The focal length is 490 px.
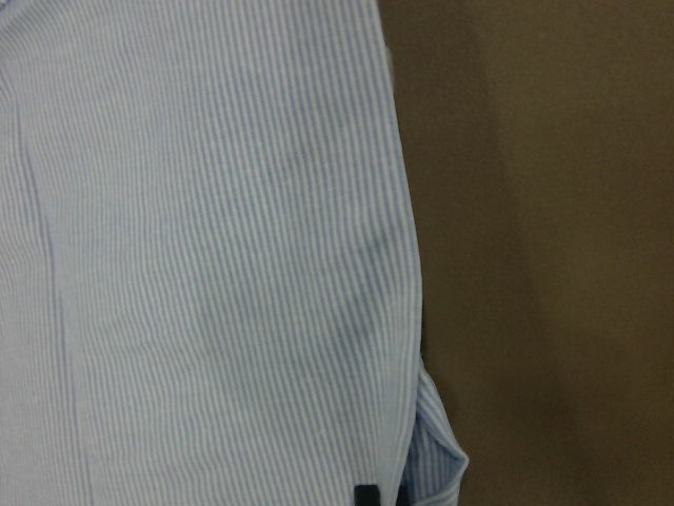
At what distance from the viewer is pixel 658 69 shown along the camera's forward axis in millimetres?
125

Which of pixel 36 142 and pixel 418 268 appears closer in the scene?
pixel 418 268

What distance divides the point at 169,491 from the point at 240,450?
1.43 inches

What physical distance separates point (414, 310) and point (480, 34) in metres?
0.084

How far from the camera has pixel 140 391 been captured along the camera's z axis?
0.186m

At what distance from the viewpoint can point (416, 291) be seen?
155 mm

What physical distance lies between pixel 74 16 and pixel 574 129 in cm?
17.9

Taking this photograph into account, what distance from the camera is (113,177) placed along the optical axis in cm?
18.5

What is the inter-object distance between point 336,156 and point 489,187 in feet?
0.157

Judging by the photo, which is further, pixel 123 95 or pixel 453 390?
pixel 123 95

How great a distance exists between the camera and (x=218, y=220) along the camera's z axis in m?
0.168

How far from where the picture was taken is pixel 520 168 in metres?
0.141

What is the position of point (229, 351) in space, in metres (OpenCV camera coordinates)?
(-0.039, 0.035, 0.172)

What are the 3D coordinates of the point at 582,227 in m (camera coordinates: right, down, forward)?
(0.069, -0.007, 0.137)

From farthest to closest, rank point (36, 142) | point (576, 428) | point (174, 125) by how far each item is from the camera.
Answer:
point (36, 142) > point (174, 125) > point (576, 428)

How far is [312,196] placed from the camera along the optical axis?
0.158 metres

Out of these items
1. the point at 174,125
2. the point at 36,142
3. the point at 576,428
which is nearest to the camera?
the point at 576,428

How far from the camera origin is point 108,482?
19.3 cm

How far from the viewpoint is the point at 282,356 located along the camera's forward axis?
0.542 feet

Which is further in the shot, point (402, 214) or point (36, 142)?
point (36, 142)

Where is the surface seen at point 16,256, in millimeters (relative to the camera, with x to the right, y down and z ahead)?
(-138, 2, 209)

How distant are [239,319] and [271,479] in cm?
5.5

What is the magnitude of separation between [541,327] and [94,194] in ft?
0.550
